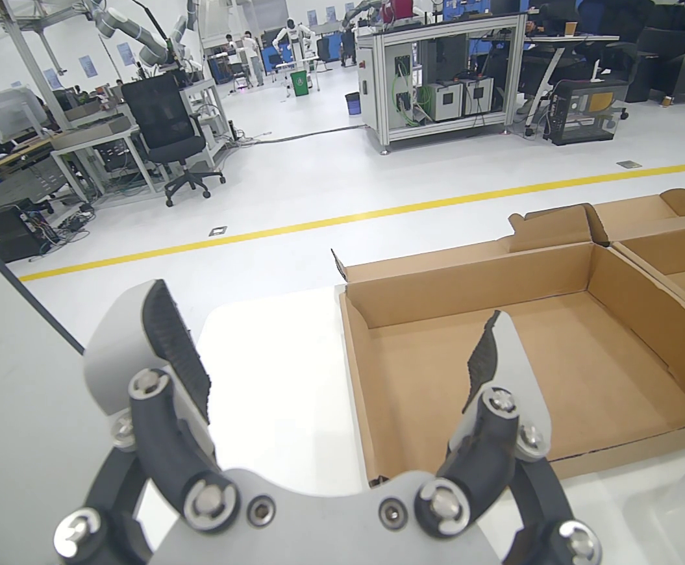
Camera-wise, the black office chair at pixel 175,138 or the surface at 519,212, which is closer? the surface at 519,212
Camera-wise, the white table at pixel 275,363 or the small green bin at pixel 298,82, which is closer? the white table
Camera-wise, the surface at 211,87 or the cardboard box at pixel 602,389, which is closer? the cardboard box at pixel 602,389
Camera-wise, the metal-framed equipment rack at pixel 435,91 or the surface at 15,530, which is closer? the surface at 15,530
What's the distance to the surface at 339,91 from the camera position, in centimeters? 515.2 cm
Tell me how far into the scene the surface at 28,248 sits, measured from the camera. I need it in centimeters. 248.5 cm
